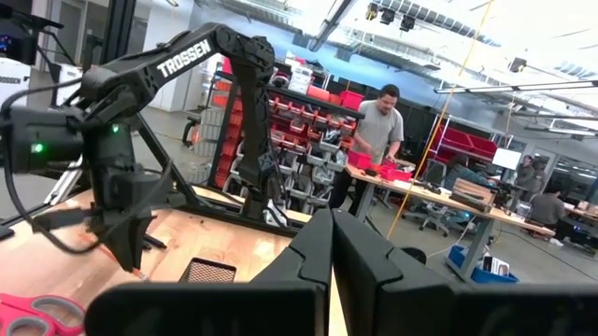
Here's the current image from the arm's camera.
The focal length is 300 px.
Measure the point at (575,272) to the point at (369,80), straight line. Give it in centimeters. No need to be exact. Approximately 382 centimeters.
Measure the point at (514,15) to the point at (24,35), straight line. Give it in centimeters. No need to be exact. Approximately 535 centimeters.
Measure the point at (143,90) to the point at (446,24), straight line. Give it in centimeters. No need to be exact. Approximately 442 centimeters.
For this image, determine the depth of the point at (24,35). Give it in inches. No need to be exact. Approximately 120 inches.
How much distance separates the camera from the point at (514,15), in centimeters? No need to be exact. Approximately 348 centimeters.
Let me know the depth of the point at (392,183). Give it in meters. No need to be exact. Approximately 2.41 meters.
